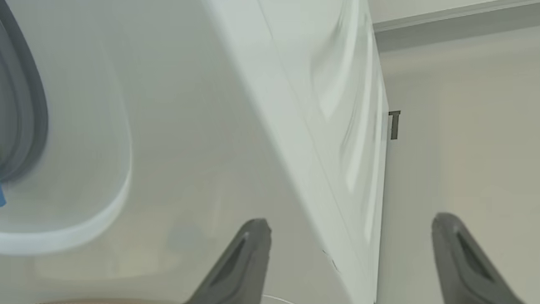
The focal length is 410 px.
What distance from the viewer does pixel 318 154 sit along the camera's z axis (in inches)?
13.02

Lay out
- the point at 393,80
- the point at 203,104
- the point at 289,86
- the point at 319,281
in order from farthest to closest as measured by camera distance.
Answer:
the point at 393,80
the point at 319,281
the point at 289,86
the point at 203,104

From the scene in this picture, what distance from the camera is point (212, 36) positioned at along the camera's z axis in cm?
21.9

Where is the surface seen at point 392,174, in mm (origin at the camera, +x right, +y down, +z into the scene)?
(201, 35, 640)

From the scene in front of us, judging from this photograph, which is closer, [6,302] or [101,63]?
[101,63]

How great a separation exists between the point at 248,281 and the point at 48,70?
0.26 metres

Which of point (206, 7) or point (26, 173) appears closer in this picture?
point (206, 7)

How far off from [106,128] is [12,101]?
0.07 meters

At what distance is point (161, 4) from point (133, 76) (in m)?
0.05

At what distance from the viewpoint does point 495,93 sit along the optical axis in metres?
0.68

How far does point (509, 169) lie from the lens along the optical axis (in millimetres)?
557

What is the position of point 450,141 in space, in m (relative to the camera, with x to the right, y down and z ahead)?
(0.302, -0.019, 0.642)

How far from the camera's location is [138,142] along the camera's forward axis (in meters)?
0.29

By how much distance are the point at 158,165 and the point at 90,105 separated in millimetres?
60

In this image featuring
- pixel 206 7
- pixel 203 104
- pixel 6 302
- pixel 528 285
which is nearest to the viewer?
pixel 206 7

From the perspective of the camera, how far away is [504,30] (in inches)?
31.85

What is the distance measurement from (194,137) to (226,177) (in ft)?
0.12

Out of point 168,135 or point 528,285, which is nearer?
point 168,135

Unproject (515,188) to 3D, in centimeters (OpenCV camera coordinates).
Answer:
(35.3, 5.2, 52.9)

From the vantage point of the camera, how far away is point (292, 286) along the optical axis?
38.5 centimetres

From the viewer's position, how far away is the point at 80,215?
0.40m

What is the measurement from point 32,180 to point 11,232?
0.10 metres

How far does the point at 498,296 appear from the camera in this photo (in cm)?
6.9
